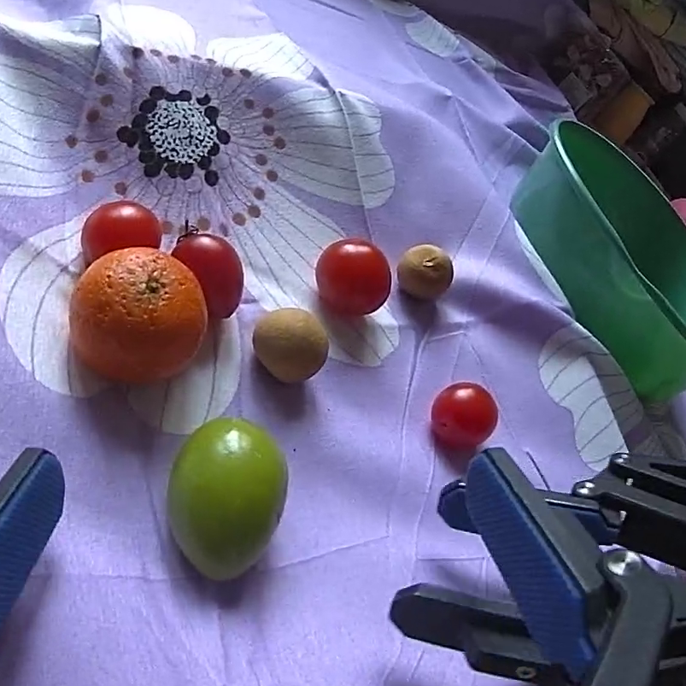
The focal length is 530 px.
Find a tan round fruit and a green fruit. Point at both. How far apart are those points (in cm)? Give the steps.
Tan round fruit: pixel (287, 338), depth ~ 17.8 cm
Green fruit: pixel (225, 489), depth ~ 12.7 cm
Offset in the image plane ~ 3.9 cm
Depth offset = 17.8 - 12.7 = 5.1 cm
Total distance = sqrt(offset in the image plane**2 + depth offset**2) = sqrt(3.9**2 + 5.1**2) = 6.4 cm
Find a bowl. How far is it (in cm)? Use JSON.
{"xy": [629, 265], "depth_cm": 21.3}
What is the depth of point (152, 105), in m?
0.213
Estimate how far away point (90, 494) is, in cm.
12.7
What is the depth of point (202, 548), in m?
0.122
